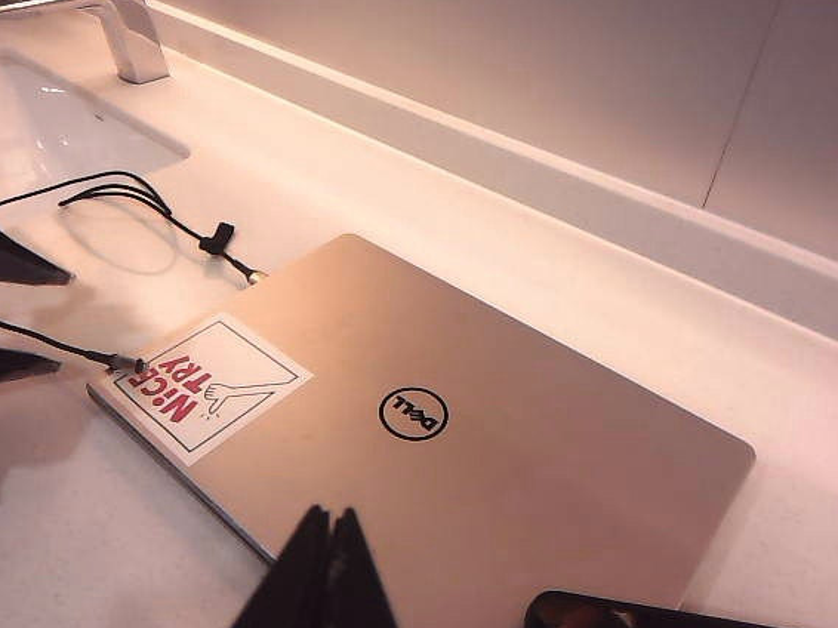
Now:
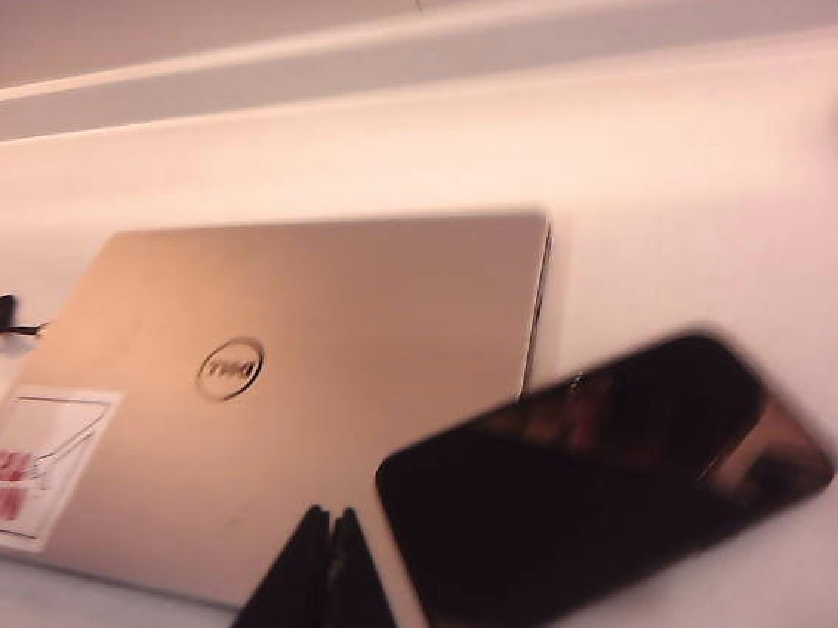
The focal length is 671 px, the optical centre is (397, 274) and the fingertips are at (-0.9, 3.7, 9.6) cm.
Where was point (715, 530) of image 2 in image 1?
out of view
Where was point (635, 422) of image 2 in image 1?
out of view
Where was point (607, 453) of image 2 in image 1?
out of view
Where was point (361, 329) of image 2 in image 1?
[545, 453]
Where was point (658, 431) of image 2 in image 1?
out of view
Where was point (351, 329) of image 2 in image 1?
[536, 447]
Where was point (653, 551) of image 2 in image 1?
out of view
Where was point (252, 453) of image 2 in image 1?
[409, 500]
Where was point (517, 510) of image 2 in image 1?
out of view
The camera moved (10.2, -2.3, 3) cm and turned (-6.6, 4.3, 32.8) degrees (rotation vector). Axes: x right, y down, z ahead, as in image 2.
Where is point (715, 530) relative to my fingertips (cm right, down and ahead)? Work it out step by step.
In image 1: out of view, so can't triangulate
Depth by eye ≈ 24.4 cm
Right of the camera = (x − centre x) × depth ÷ focal length = (715 − 397) × 24.4 ÷ 671 = 11.6 cm
Down from the camera = (y − centre y) × depth ÷ focal length = (530 − 274) × 24.4 ÷ 671 = 9.3 cm
Offset = (right, down, depth) − fingertips = (11.6, 9.3, 24.4) − (-0.9, 3.7, 9.6) = (12.5, 5.6, 14.8) cm
Would closing now pinch that exact spot? no
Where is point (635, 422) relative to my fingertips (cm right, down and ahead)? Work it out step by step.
In image 1: out of view, so can't triangulate
Depth by eye ≈ 27.6 cm
Right of the camera = (x − centre x) × depth ÷ focal length = (635 − 397) × 27.6 ÷ 671 = 9.8 cm
Down from the camera = (y − centre y) × depth ÷ focal length = (422 − 274) × 27.6 ÷ 671 = 6.1 cm
Offset = (right, down, depth) − fingertips = (9.8, 6.1, 27.6) − (-0.9, 3.7, 9.6) = (10.7, 2.4, 18.0) cm
Would closing now pinch that exact spot? no
